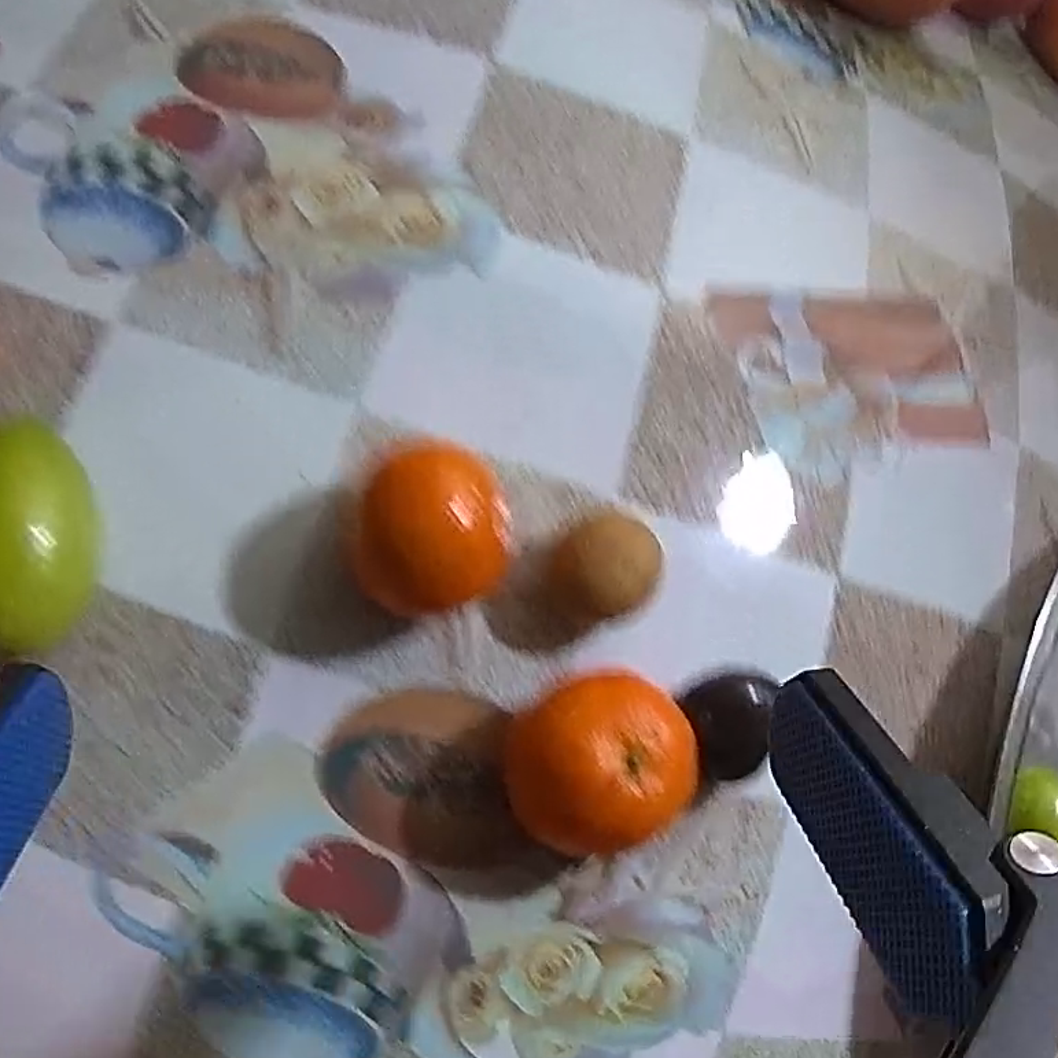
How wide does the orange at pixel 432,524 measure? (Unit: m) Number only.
0.032

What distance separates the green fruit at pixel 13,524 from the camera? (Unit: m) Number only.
0.150

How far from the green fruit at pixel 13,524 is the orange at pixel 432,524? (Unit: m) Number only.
0.082

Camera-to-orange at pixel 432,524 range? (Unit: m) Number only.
0.162

